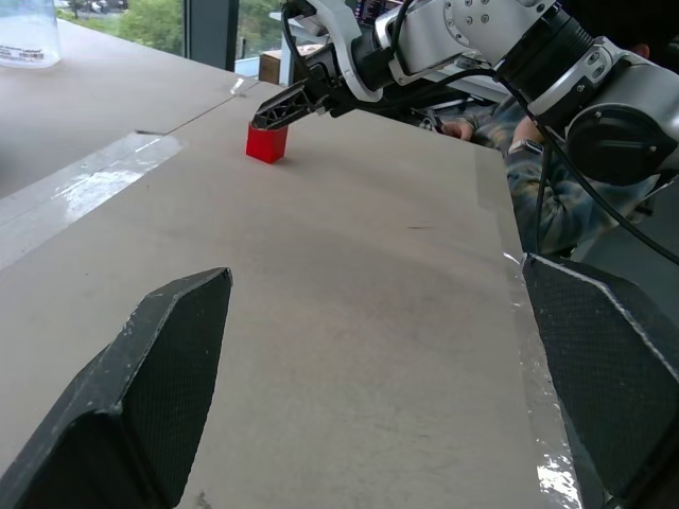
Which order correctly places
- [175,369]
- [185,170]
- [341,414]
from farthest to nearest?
[185,170] → [341,414] → [175,369]

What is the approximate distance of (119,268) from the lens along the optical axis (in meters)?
0.271

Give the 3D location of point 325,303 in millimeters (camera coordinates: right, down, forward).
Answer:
(-10, 32, 285)

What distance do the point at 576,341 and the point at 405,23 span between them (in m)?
0.317

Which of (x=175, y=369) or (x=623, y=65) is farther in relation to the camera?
(x=623, y=65)

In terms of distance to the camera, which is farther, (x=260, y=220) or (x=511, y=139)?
(x=511, y=139)

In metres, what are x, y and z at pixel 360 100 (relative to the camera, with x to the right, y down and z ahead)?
(0.018, -0.135, 0.362)

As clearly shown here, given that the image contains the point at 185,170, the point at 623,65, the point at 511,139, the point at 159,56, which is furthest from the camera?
the point at 511,139

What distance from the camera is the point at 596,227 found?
0.873 m

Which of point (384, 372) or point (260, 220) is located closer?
point (384, 372)

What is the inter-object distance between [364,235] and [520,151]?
0.716 m

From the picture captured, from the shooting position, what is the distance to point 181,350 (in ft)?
0.240

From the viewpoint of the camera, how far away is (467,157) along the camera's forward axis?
0.568m

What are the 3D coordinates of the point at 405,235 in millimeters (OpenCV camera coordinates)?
(59, -18, 377)

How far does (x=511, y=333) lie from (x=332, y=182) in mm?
225

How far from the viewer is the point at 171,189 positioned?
0.358 metres

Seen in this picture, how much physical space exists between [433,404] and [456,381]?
2.6 centimetres

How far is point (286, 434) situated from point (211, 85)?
0.527 metres

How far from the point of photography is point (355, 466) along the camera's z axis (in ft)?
0.659

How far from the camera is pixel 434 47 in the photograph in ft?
1.054

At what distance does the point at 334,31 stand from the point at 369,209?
156 millimetres

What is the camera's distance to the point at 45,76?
498 mm

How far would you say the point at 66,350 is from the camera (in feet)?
0.713
